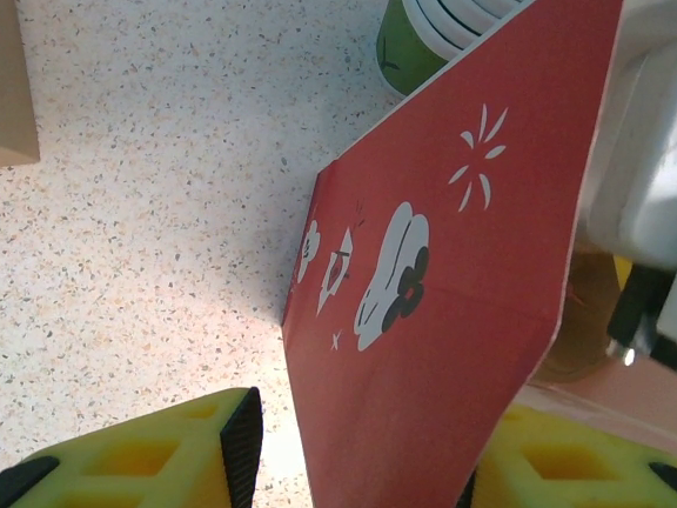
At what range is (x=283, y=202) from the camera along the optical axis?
0.31m

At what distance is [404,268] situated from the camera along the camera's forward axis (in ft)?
0.34

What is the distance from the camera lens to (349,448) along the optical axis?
10.4 cm

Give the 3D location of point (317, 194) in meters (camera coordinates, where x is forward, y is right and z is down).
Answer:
(0.283, -0.013, -0.037)

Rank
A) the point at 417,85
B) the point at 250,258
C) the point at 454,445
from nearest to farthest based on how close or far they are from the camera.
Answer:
the point at 454,445 < the point at 417,85 < the point at 250,258

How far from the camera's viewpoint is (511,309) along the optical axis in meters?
0.06

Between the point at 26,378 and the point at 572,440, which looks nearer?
the point at 572,440

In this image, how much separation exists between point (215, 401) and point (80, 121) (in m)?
0.28

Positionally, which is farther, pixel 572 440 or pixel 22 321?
pixel 22 321

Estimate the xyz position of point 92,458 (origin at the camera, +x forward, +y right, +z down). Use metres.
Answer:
(0.064, -0.034, 0.028)

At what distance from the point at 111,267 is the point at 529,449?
11.34 inches

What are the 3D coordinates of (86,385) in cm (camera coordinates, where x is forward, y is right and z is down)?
(29.5, -16.2, 8.4)

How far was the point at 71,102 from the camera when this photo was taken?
0.950 ft

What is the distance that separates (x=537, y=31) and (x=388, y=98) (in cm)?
26.2

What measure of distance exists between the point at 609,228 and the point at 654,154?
0.01 meters

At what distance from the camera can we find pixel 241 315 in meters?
0.31

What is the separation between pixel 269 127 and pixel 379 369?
24.3 cm

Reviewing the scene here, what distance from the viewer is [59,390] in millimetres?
292

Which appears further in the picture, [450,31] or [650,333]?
[450,31]

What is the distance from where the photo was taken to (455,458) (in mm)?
66

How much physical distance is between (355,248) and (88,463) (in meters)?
0.10

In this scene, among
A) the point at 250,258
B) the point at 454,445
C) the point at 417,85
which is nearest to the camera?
the point at 454,445

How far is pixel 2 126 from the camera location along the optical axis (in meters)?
0.25
